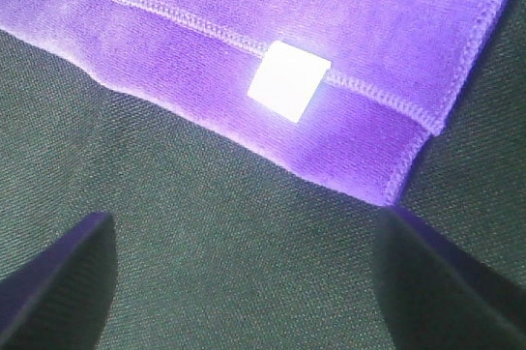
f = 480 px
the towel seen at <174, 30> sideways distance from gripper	29 mm to the left
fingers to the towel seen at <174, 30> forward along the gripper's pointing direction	124 mm
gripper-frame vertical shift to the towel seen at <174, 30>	31 mm up
